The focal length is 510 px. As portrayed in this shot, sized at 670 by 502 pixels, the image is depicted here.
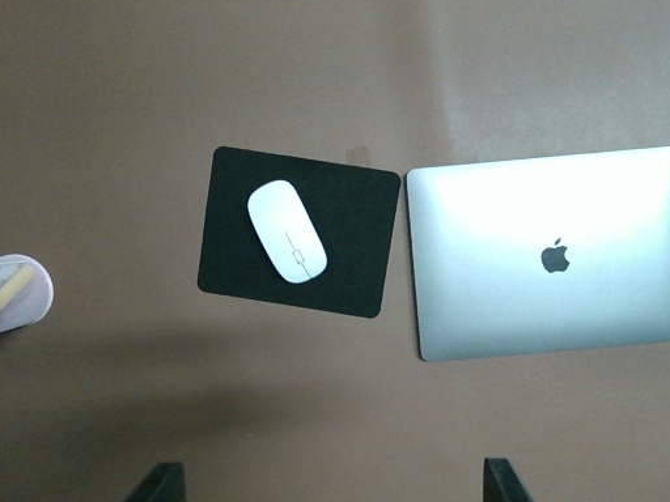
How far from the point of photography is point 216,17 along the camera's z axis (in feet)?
1.847

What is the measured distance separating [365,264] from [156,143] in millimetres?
264

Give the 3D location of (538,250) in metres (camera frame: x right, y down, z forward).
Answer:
(0.220, -0.001, 0.535)

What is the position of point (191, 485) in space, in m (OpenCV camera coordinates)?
(-0.166, 0.272, 0.582)

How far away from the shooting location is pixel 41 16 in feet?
1.901

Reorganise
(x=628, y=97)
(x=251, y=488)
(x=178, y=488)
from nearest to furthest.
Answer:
1. (x=178, y=488)
2. (x=628, y=97)
3. (x=251, y=488)

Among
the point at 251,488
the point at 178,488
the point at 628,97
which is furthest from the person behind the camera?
the point at 251,488

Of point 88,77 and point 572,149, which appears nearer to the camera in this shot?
point 572,149

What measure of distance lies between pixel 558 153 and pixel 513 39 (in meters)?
0.129

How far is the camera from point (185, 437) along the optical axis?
580 millimetres

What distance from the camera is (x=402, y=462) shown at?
0.560 meters

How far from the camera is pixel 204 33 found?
565 mm

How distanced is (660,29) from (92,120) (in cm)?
61.6

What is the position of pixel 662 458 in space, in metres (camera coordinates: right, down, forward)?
(0.371, 0.235, 0.534)

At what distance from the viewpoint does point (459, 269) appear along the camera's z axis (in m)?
0.543

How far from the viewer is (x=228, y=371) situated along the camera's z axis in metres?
0.574

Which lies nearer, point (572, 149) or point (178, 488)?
point (178, 488)

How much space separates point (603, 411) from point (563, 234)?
0.205 meters

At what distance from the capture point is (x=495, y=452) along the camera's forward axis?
551mm

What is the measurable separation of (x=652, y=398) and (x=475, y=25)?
0.453 m

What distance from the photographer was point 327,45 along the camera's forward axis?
55.4 centimetres

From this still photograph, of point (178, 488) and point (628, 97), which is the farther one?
point (628, 97)

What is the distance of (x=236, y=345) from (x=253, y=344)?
0.019 metres
